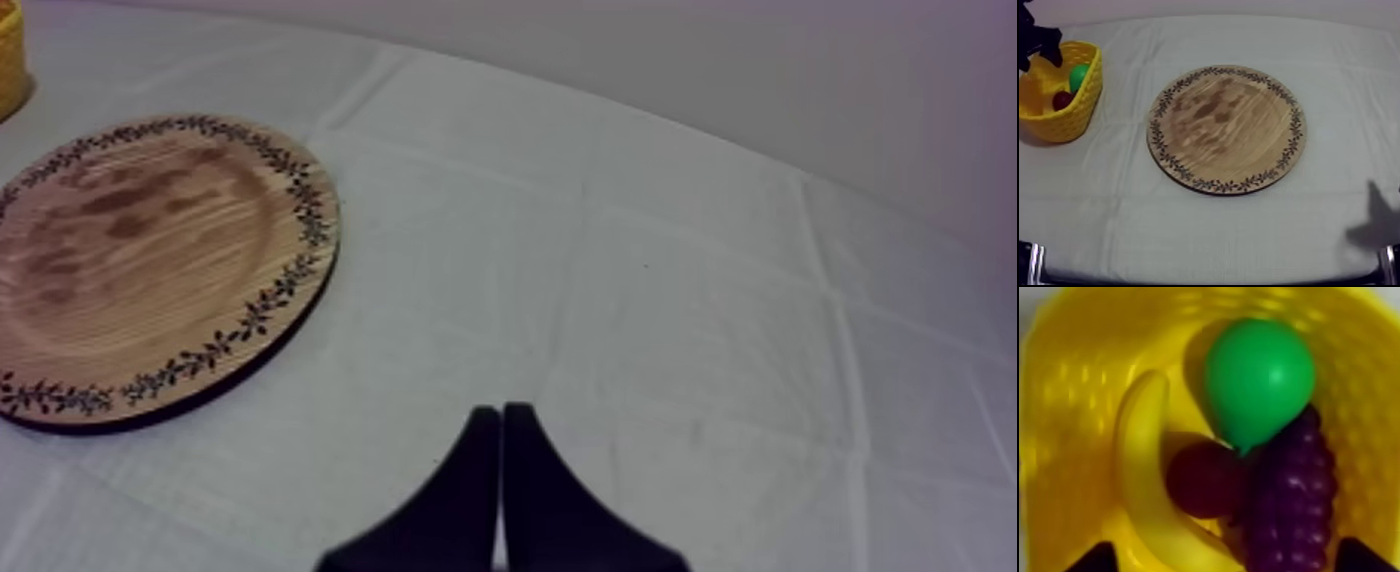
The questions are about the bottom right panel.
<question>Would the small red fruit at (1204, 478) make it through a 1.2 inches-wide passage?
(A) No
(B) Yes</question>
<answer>A</answer>
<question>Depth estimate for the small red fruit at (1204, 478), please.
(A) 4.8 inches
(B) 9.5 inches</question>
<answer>B</answer>
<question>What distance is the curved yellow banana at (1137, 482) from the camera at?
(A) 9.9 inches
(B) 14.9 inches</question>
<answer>A</answer>
